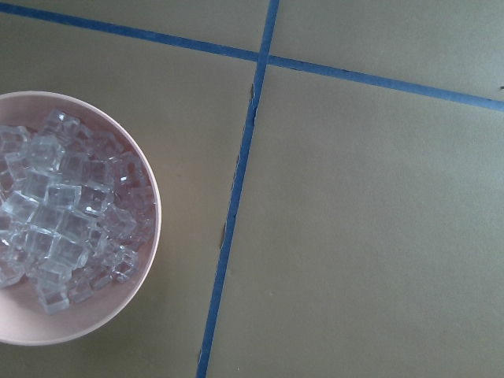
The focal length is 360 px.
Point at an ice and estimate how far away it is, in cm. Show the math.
Location: (64, 196)
Opposite edges: (47, 194), (80, 197)
Size in pixels = √((80 - 47)² + (197 - 194)²) = 33 px
Physical size ≈ 2.8 cm
Depth = focal length · physical size / size in pixels = 360 · 2.8 / 33 = 30.5 cm
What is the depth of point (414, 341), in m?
0.392
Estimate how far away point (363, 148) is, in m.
0.392
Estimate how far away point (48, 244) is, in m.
0.324
